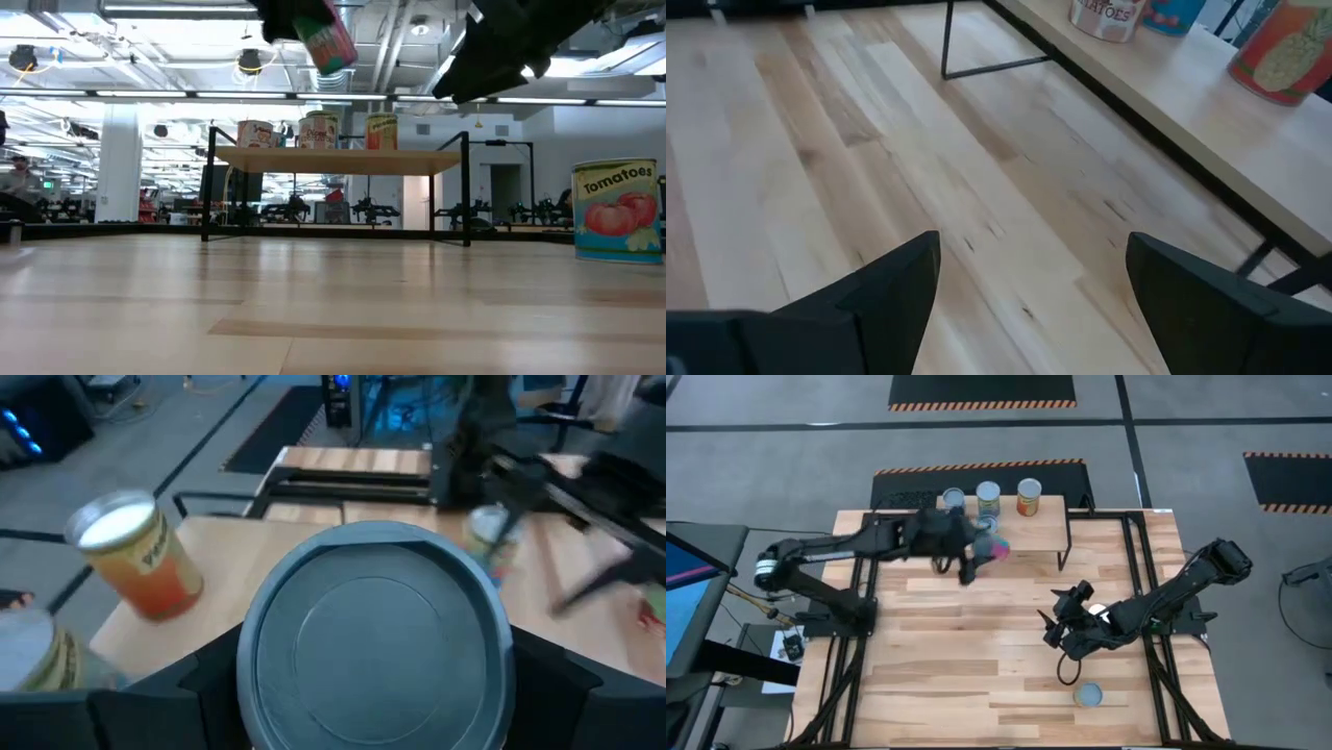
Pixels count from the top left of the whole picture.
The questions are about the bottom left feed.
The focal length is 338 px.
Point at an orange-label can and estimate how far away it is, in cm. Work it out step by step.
Position in the image: (137, 560)
Edges: (93, 500), (193, 605)
Size in pixels = sqrt((193 - 93)^2 + (605 - 500)^2) = 145 px
Real size ≈ 11.7 cm
Distance from the camera = focal length * real size / size in pixels = 338 * 11.7 / 145 = 27.3 cm
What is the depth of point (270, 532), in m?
0.37
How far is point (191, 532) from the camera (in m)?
0.39
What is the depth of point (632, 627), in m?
0.42
